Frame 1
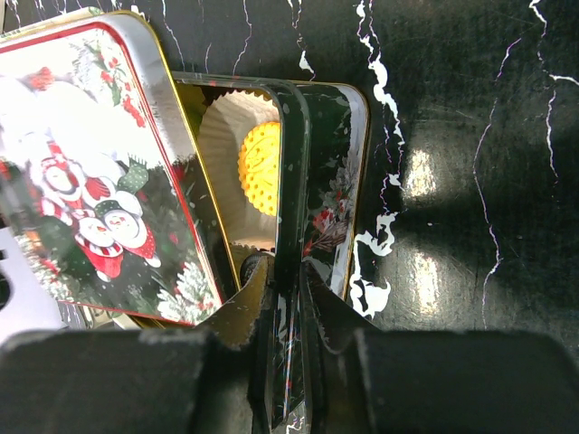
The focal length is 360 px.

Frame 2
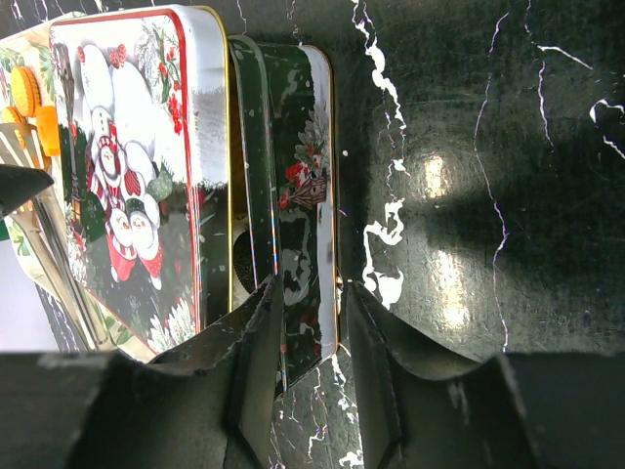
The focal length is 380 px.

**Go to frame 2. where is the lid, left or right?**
left

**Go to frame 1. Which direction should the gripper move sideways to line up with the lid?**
left

